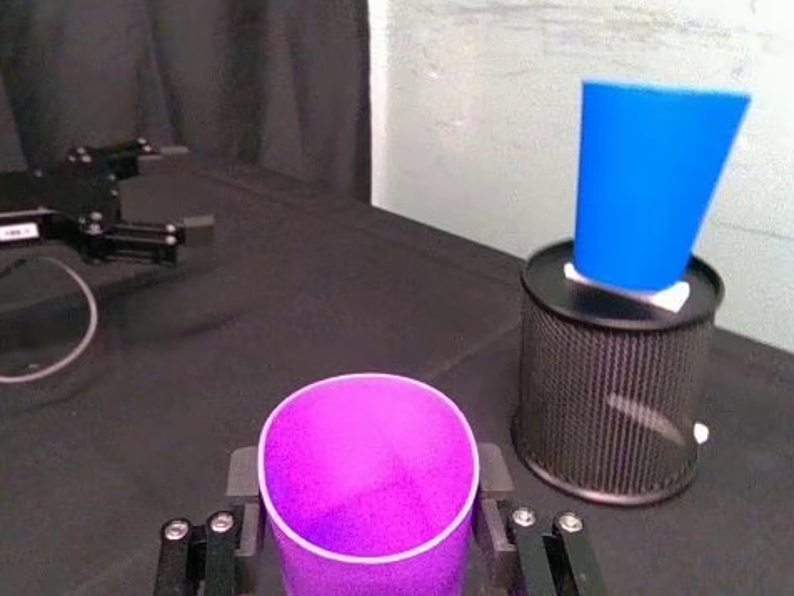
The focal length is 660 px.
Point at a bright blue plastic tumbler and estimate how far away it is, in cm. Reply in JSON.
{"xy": [658, 144], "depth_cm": 24.6}
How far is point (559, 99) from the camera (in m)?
0.788
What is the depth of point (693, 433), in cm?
30.4
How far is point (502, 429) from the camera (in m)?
0.356
